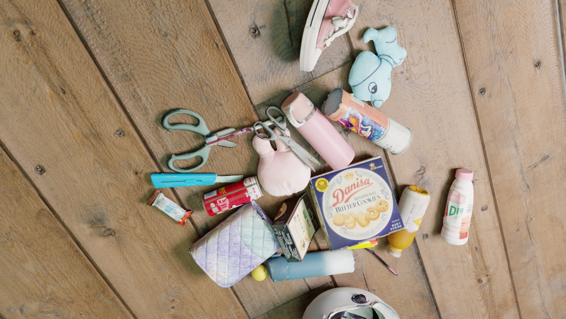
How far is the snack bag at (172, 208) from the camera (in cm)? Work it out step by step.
Edges: (151, 196), (188, 218)
True span across the view ~ 9.8 cm
Span in the image = sqrt((188 - 151)**2 + (218 - 196)**2) = 43 px
Focal length ~ 410 px
Distance = focal length * true span / span in the image = 410 * 9.8 / 43 = 93.4 cm
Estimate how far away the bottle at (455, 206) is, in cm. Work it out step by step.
Edges: (465, 168), (452, 244)
True span across the view ~ 20.1 cm
Span in the image = sqrt((465 - 452)**2 + (244 - 168)**2) = 77 px
Distance = focal length * true span / span in the image = 410 * 20.1 / 77 = 107.0 cm
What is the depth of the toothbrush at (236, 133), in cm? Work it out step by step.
Edges: (205, 144), (281, 116)
True span across the view ~ 17.7 cm
Span in the image = sqrt((281 - 205)**2 + (144 - 116)**2) = 81 px
Distance = focal length * true span / span in the image = 410 * 17.7 / 81 = 89.6 cm
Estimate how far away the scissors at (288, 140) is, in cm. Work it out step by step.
Edges: (254, 123), (320, 164)
True span across the view ~ 17.1 cm
Span in the image = sqrt((320 - 254)**2 + (164 - 123)**2) = 78 px
Distance = focal length * true span / span in the image = 410 * 17.1 / 78 = 89.9 cm
